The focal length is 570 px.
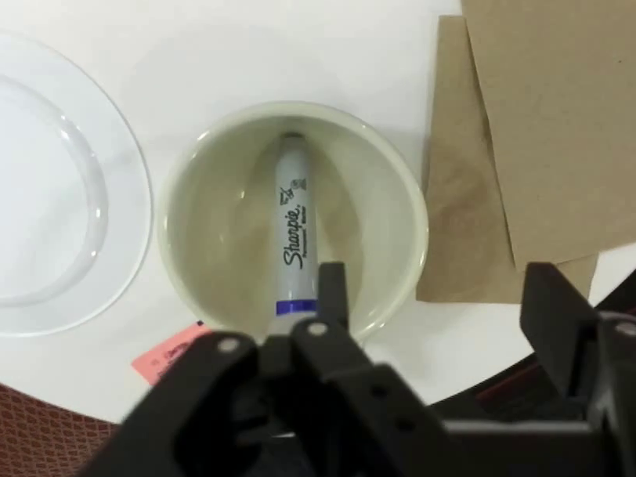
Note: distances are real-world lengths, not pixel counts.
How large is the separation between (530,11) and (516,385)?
1.051m

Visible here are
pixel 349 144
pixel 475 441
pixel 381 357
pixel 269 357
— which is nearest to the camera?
pixel 475 441

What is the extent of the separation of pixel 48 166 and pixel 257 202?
4.74 inches

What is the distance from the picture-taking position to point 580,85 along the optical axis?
1.004ft

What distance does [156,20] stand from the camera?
30.4 centimetres

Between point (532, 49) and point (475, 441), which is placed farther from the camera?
point (532, 49)

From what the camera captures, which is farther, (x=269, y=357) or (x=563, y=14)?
(x=563, y=14)

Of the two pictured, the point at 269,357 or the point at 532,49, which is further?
the point at 532,49

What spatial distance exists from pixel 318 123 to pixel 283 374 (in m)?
0.170

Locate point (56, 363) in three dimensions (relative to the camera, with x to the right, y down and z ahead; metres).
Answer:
(-0.174, 0.083, 0.387)

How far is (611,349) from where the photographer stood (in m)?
0.115

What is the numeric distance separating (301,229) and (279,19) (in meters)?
0.111

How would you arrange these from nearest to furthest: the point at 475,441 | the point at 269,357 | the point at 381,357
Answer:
the point at 475,441
the point at 269,357
the point at 381,357

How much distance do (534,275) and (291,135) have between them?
177mm

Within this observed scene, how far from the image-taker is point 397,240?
0.300 m

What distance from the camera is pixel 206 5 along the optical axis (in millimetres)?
300

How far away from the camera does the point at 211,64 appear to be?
1.019 ft

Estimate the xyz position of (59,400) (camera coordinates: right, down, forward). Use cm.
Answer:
(-17.7, 11.1, 39.7)

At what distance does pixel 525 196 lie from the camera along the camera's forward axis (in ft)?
1.076

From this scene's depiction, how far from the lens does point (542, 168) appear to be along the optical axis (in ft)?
1.057

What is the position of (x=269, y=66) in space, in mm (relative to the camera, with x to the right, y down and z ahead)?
(-26, -93, 310)

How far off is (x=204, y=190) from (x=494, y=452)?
23.7 centimetres

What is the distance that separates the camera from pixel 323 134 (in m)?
0.289
